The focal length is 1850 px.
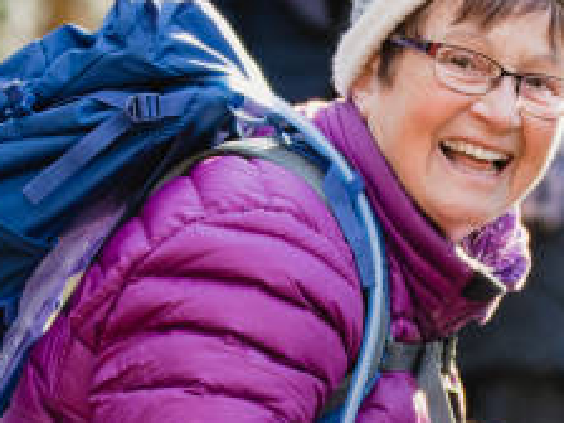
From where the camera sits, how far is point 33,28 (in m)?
18.8

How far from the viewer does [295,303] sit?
102 inches

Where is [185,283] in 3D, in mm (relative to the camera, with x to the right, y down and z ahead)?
(-135, 100, 2574)

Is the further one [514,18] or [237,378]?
[514,18]

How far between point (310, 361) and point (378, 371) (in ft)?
0.77

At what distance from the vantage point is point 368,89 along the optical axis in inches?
126

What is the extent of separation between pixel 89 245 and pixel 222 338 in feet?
0.92

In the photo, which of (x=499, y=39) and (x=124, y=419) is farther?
(x=499, y=39)

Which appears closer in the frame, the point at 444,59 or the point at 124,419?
the point at 124,419

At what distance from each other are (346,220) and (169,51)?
0.40 meters

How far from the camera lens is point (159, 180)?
2.71 metres

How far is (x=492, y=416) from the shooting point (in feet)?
17.0

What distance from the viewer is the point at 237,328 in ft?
8.31

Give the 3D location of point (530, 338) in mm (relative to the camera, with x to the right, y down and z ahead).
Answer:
(692, 355, 5131)

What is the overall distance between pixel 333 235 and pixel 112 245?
321mm

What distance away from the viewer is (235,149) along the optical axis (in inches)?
108

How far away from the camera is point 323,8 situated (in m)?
6.16

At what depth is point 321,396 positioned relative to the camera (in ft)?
8.68

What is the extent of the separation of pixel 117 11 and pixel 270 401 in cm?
79

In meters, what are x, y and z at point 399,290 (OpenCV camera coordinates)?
(0.18, 0.12, 2.88)

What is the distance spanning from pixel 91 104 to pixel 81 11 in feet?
44.7
